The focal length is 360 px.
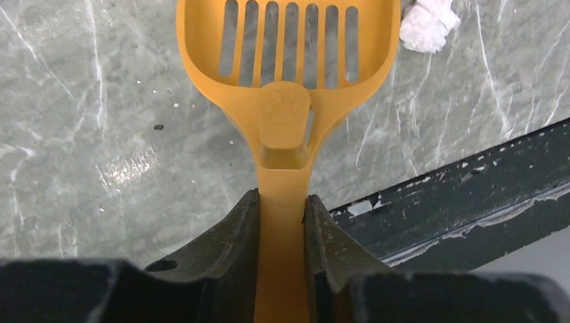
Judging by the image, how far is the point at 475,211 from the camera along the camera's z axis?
0.322 meters

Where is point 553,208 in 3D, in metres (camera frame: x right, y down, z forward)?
(0.264, 0.046, 0.337)

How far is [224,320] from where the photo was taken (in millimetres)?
81

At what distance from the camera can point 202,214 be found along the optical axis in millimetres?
268

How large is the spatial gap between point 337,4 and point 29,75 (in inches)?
7.20

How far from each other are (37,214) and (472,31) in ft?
1.098

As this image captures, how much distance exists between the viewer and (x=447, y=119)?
28.4 centimetres

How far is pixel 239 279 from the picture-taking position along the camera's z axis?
0.322 ft

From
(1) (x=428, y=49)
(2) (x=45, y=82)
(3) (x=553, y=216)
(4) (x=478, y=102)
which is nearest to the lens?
(2) (x=45, y=82)

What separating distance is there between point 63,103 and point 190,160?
8.4 centimetres

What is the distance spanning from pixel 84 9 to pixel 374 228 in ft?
0.849

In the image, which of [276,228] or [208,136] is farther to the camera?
[208,136]

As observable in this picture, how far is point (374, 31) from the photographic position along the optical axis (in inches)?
6.68

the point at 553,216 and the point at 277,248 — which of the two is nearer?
the point at 277,248

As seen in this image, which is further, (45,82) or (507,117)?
(507,117)

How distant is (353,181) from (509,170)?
0.497 feet

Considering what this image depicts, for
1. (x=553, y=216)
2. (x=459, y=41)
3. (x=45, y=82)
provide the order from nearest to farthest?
(x=45, y=82), (x=459, y=41), (x=553, y=216)

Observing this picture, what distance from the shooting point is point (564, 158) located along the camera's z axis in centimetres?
32.3

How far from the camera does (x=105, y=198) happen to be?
24.9 centimetres

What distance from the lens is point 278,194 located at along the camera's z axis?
0.131 metres

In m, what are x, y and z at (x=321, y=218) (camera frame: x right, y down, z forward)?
(0.012, 0.018, 0.111)

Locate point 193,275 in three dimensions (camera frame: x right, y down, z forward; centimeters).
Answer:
(-1.7, 2.1, 6.8)

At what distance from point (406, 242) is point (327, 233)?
24.5 cm
